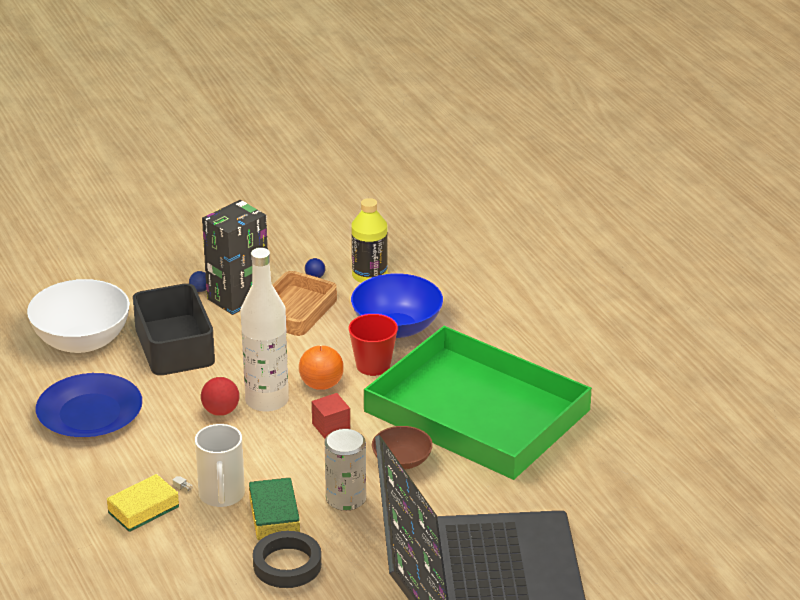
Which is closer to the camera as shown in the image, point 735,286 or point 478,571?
point 478,571

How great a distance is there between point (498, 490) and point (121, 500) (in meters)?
0.612

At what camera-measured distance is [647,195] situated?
160.59 inches

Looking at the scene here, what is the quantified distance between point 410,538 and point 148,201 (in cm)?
127.3

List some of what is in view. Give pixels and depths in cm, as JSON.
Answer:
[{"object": "plate", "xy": [89, 404], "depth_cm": 349.6}, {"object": "cup", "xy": [373, 343], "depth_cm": 351.8}]

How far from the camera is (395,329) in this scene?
11.662 feet

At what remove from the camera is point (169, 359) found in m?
3.558

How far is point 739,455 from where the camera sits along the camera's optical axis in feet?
11.119

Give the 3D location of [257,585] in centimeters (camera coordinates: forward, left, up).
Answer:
(312.3, 22.0, -44.1)

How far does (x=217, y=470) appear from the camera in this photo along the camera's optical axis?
3.208 m

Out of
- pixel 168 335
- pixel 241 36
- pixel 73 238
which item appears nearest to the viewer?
pixel 168 335

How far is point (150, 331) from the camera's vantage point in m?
3.679

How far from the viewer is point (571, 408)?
342.5 centimetres

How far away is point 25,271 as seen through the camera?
3.847 metres

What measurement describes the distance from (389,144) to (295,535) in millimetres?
1280

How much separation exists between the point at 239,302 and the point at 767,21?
1.660 meters

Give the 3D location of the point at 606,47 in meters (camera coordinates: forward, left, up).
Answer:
(4.614, -0.471, 0.576)

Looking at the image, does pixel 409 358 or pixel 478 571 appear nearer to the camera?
pixel 478 571
